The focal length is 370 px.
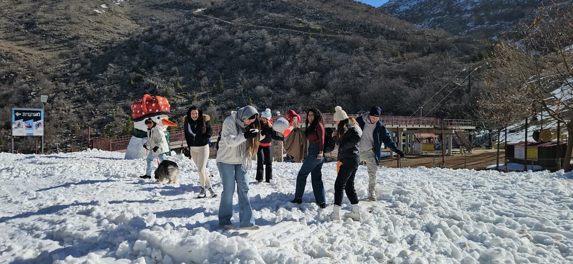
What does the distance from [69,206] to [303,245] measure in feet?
13.3

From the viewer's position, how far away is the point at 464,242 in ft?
15.8

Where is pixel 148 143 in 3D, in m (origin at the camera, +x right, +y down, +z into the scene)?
(-3.33, 0.27, 8.86)

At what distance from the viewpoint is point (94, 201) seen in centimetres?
638

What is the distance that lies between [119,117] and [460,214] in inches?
1723

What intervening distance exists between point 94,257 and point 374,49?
67.1 metres

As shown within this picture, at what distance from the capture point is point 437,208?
652 cm

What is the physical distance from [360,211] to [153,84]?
52.6 m

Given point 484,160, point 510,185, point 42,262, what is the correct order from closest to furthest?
point 42,262 → point 510,185 → point 484,160

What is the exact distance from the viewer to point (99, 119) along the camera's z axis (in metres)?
43.6

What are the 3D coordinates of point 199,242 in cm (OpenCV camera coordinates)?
(-96, 123, 405)

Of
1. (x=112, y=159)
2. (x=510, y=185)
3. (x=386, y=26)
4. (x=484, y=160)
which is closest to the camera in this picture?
(x=510, y=185)

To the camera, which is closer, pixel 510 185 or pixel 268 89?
pixel 510 185

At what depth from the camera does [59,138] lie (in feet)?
128

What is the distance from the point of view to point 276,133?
5.90 metres

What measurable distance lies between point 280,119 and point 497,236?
11.3 ft

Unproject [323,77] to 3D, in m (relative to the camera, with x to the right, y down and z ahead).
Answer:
(5.72, -8.45, 56.86)

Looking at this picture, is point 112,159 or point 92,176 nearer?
point 92,176

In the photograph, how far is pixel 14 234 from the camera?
4.92 m

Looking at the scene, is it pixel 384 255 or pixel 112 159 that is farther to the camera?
pixel 112 159

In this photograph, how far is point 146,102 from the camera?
45.6 ft

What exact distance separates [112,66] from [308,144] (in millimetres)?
61186

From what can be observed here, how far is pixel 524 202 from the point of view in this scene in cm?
716
